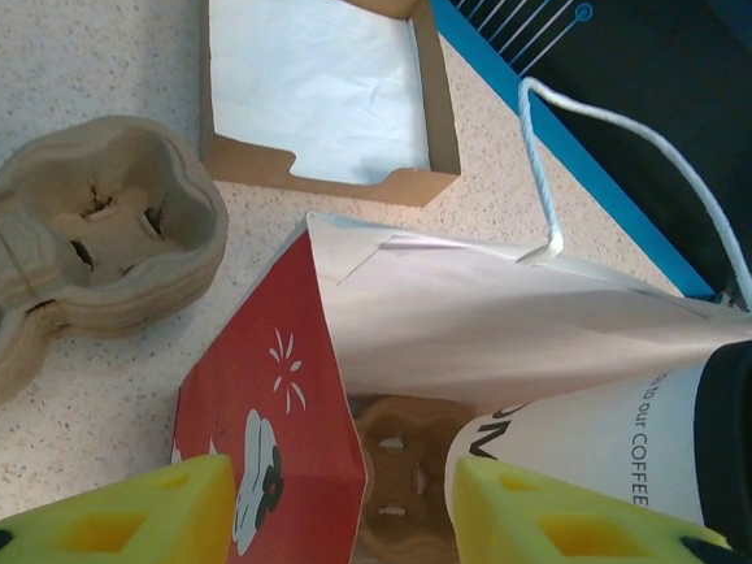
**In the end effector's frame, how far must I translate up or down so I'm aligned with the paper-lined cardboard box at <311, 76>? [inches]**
You'd move 1.7in up.

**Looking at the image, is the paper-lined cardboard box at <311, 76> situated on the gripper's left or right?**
Left, no doubt.

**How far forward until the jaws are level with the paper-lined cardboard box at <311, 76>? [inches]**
About 16.1in, forward only.

